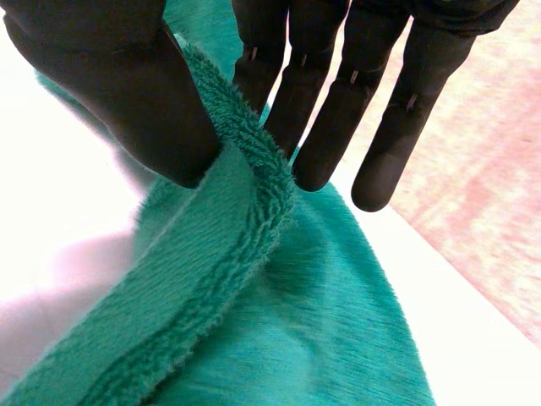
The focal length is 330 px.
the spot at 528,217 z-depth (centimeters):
45
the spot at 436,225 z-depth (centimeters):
53
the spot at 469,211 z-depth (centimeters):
50
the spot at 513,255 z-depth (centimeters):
47
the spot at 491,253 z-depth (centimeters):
49
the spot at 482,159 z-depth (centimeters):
48
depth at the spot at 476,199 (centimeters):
49
